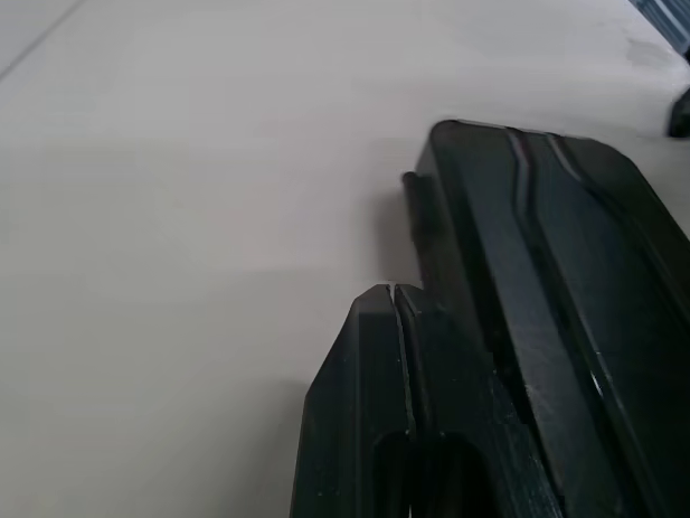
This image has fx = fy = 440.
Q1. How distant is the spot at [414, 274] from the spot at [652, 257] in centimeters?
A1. 6.8 cm.

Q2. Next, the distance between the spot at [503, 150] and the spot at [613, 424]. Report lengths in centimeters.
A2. 9.5 cm.

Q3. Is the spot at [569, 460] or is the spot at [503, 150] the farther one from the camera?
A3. The spot at [503, 150].

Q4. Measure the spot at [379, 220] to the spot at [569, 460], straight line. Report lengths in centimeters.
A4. 9.5 cm.

